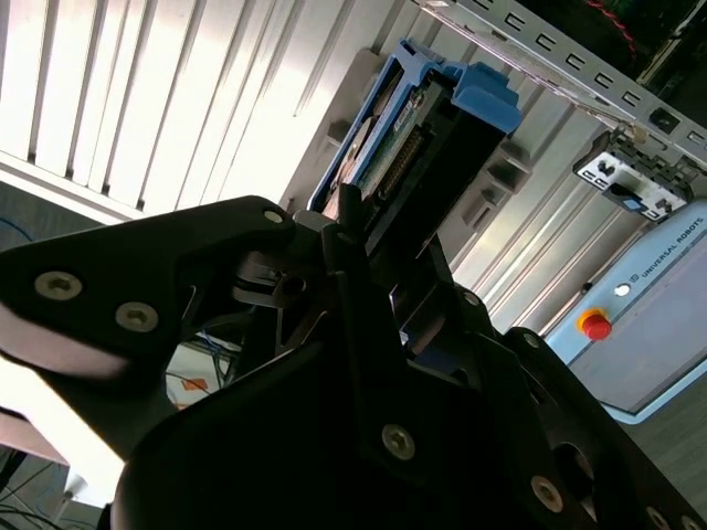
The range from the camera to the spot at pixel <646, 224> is 473 mm.
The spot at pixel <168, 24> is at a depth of 400 mm.
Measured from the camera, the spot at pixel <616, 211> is 484 mm away.
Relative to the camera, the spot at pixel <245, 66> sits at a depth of 417 mm.
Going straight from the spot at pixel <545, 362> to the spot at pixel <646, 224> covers 456 mm.
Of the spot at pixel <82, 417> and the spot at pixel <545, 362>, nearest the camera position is the spot at pixel <82, 417>.
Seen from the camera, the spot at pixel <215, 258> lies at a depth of 94 mm.
